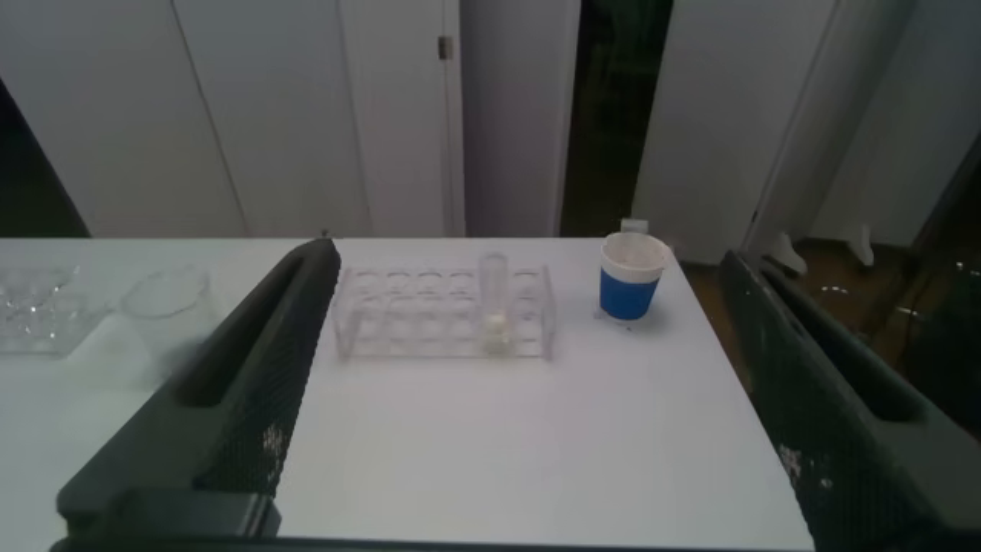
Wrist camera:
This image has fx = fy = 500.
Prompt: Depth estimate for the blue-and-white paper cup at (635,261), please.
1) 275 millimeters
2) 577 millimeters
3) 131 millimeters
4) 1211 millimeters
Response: 2

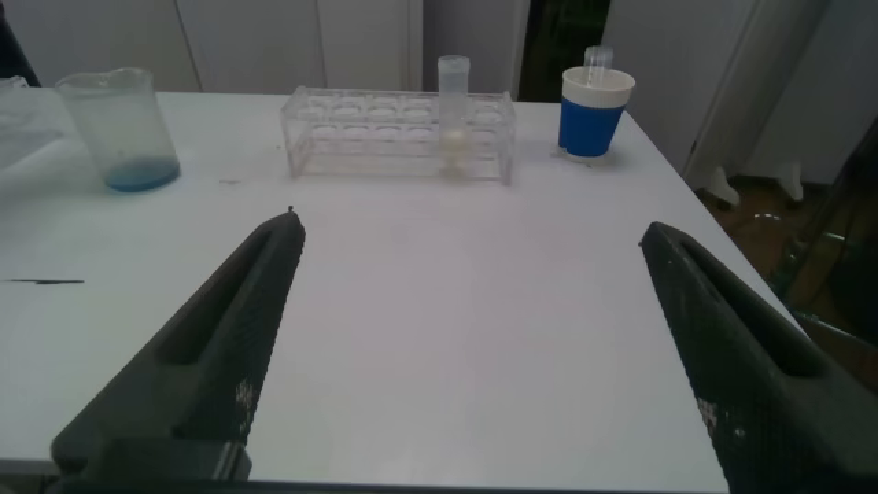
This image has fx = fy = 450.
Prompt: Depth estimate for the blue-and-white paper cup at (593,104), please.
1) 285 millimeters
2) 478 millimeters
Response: 2

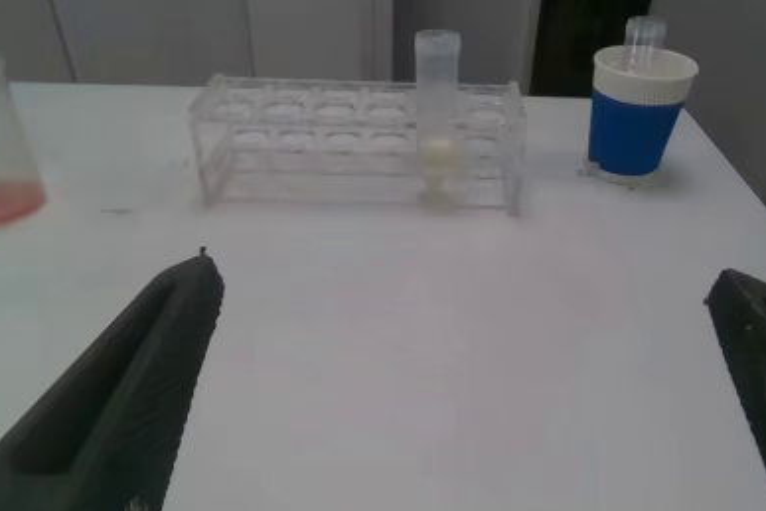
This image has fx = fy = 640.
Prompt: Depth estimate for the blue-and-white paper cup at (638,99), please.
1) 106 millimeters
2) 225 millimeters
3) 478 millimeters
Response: 3

